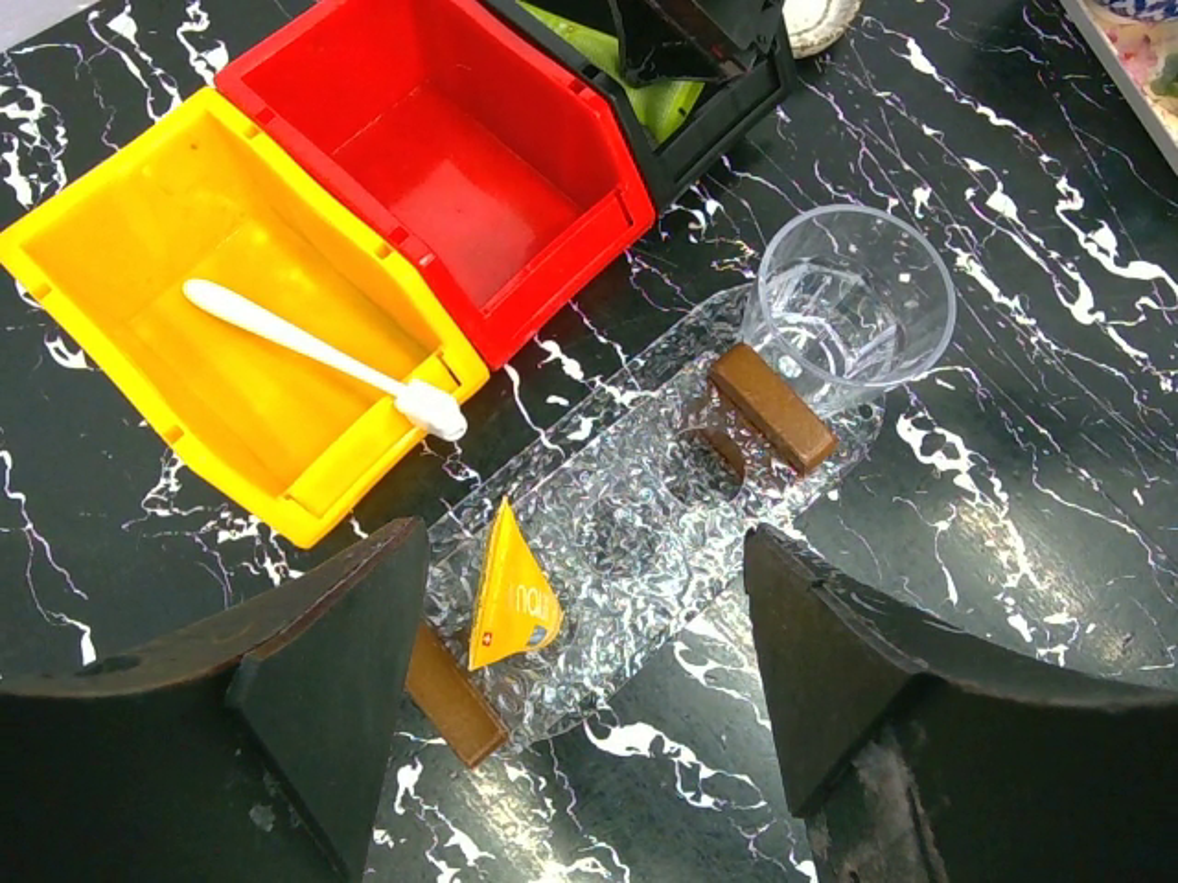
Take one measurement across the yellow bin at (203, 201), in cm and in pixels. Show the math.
Real size ≈ 12.0 cm
Edge pixels: (137, 408), (349, 211)
Apparent size = √((349 − 137)² + (408 − 211)²) = 289 px
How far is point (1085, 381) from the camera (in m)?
0.391
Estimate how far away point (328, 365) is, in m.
0.341
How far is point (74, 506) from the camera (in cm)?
35.2
